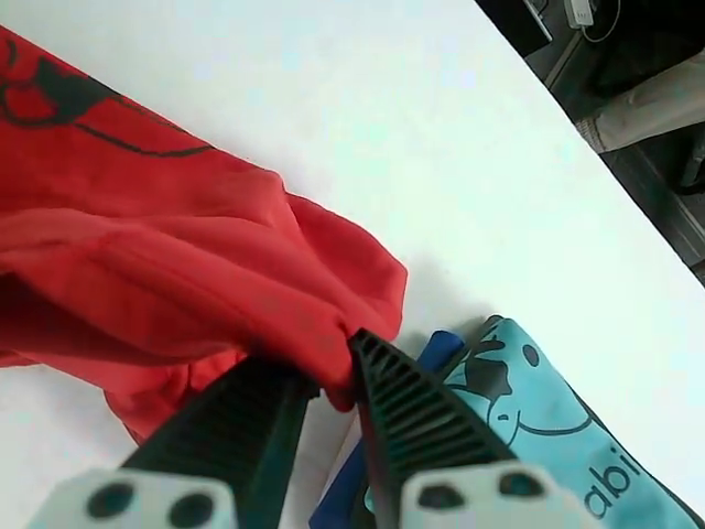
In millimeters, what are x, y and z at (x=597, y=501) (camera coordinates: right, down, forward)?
(111, 113, 237)

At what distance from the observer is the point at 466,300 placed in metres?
0.301

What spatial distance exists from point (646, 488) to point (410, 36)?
0.916ft

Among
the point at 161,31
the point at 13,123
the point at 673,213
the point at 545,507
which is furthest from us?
the point at 673,213

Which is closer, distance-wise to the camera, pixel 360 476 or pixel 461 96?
pixel 360 476

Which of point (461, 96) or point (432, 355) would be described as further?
point (461, 96)

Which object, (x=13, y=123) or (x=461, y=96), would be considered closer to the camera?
(x=13, y=123)

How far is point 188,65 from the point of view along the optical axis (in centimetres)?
24.6

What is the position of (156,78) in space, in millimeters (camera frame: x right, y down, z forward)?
(-99, -89, 239)

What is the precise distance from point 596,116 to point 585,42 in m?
0.490

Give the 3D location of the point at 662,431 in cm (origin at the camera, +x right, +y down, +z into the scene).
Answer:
(21.7, 12.1, 36.2)

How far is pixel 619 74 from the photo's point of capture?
1593 millimetres

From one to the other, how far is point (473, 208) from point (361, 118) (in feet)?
0.293

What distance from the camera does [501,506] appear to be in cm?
7.1

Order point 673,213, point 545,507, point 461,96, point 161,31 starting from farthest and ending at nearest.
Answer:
point 673,213 → point 461,96 → point 161,31 → point 545,507

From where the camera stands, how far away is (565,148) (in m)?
0.357

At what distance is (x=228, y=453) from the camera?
87 mm

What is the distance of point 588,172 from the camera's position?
364mm

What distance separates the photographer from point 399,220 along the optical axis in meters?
0.288

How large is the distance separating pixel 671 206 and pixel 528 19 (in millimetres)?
1009

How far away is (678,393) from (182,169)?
379mm

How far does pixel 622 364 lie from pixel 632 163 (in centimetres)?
140.1

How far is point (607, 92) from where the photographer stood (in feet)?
5.100
